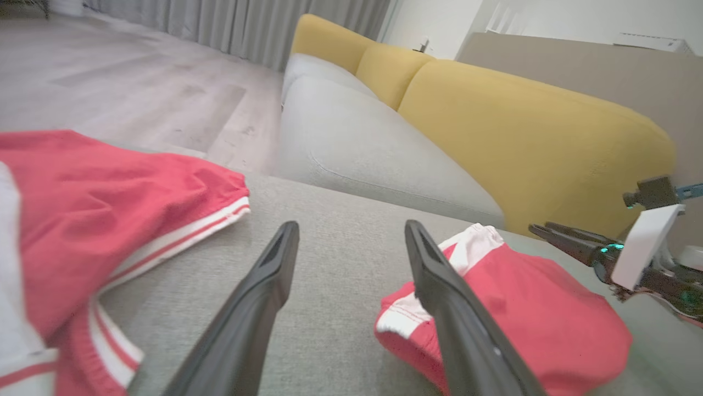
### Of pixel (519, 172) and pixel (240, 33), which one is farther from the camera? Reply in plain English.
Pixel (240, 33) sits farther back.

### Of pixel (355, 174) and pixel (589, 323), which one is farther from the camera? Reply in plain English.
Pixel (355, 174) sits farther back.

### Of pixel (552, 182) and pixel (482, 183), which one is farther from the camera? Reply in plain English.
Pixel (482, 183) sits farther back.

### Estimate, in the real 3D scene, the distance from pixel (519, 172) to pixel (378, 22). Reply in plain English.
Somewhere around 3246 mm.

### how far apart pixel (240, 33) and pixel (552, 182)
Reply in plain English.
I get 3462 mm.

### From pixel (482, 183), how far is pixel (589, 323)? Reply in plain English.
Straight line: 691 mm.

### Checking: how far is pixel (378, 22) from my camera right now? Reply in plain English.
The camera is 3184 mm from pixel (378, 22).

